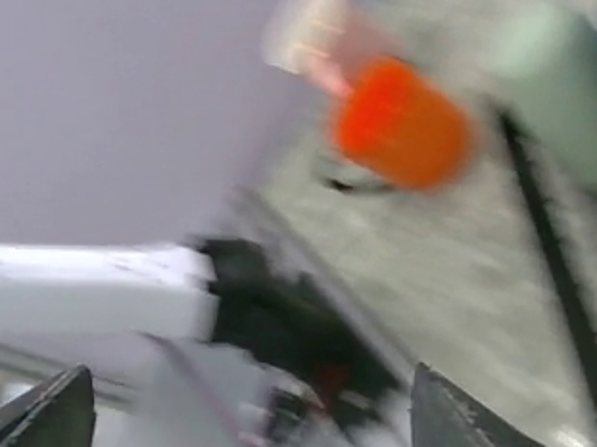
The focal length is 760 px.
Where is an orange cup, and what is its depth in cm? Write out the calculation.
Pixel: (400, 129)
Edges: (349, 92), (462, 168)
Span in the image = sqrt((462 - 349)**2 + (168 - 92)**2) = 136 px
True span ~ 11.4 cm
Depth = focal length * true span / span in the image = 760 * 11.4 / 136 = 63.7 cm
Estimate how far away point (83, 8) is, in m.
0.74
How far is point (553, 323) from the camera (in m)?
0.51
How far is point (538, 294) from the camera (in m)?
0.52
